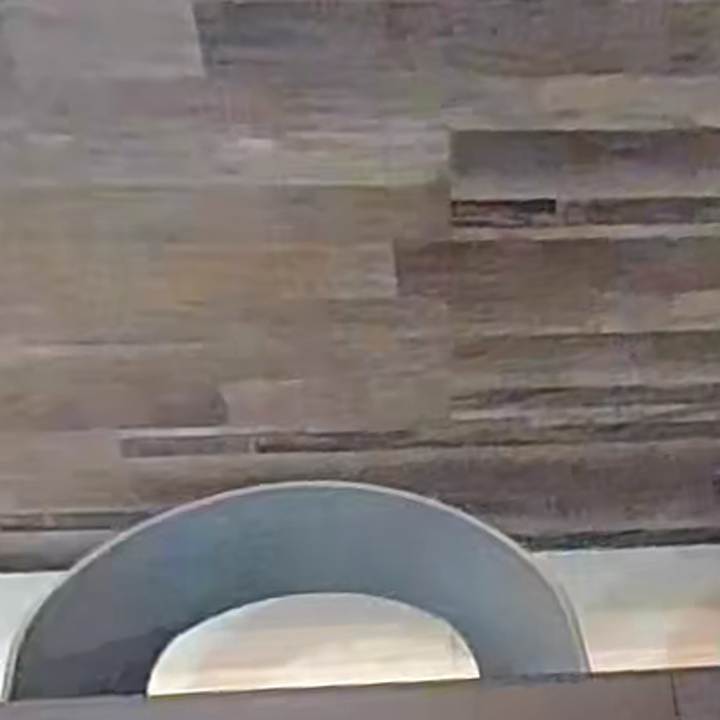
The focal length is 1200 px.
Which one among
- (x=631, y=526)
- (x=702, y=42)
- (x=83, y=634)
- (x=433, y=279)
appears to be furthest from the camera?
(x=631, y=526)

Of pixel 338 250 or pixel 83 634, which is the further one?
pixel 338 250

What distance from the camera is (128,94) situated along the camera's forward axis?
1446mm

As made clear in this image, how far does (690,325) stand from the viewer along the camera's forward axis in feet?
5.19

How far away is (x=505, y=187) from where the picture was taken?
1475mm

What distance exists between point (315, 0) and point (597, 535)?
2.792 ft

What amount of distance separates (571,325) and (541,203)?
0.19 meters

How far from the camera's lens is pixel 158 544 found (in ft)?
3.40

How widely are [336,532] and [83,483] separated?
2.742ft

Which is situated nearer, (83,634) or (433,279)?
(83,634)

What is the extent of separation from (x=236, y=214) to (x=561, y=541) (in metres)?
0.67

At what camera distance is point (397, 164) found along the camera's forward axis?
146.1cm

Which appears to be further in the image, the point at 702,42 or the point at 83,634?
the point at 702,42

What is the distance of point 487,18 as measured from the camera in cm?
135.2

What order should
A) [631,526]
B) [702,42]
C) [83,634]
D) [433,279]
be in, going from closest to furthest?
[83,634], [702,42], [433,279], [631,526]

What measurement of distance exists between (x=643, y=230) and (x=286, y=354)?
1.649 feet

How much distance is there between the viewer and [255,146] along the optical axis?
1.47 m

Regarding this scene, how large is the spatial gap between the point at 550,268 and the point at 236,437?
50.9 cm

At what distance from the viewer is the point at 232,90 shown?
1.41m

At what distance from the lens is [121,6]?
137.8cm

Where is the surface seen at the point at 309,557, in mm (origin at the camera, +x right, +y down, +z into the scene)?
(-42, 172, 1046)

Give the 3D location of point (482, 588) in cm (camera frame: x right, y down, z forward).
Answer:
(10.3, 19.3, 100.0)

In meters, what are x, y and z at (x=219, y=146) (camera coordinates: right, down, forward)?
(-0.159, -0.250, 1.482)
